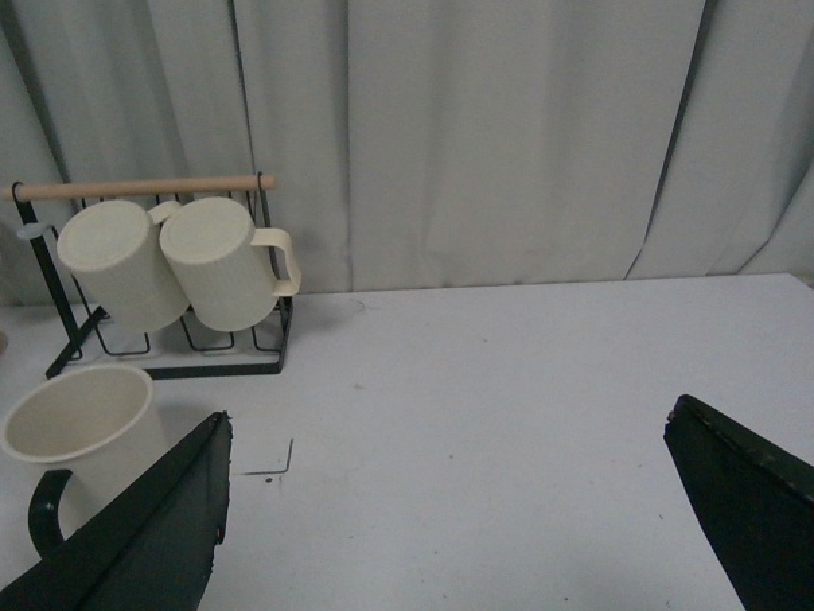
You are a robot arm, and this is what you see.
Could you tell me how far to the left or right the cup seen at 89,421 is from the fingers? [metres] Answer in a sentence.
I need to move sideways to line up with the cup seen at 89,421, and the move is 0.235 m to the left.
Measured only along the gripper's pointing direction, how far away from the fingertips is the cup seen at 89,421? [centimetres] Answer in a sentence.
Looking down the gripper's axis, the fingertips are behind the cup seen at 89,421 by 22.8 cm.
